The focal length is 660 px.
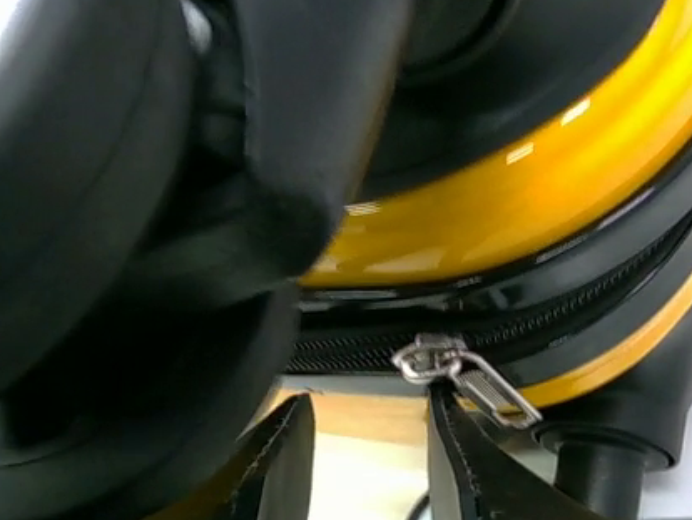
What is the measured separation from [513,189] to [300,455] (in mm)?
58

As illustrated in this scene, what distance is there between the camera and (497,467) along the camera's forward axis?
0.09 metres

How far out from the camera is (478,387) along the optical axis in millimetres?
136

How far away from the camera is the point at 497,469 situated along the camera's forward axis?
0.09m

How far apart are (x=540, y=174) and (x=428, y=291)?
0.03 meters

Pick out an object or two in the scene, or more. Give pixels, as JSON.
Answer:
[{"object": "black zipper", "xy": [574, 308]}]

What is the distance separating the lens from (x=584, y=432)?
15.9 centimetres

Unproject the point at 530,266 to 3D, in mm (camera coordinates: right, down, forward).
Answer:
(31, 1, 108)

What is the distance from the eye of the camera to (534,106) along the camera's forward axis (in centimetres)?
9.9

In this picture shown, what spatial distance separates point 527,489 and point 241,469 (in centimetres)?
4.2

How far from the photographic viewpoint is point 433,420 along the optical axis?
0.12m

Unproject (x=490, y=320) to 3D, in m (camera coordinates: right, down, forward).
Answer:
(0.027, 0.011, 0.119)

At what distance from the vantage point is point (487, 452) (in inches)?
4.00

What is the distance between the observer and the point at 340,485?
0.27 m
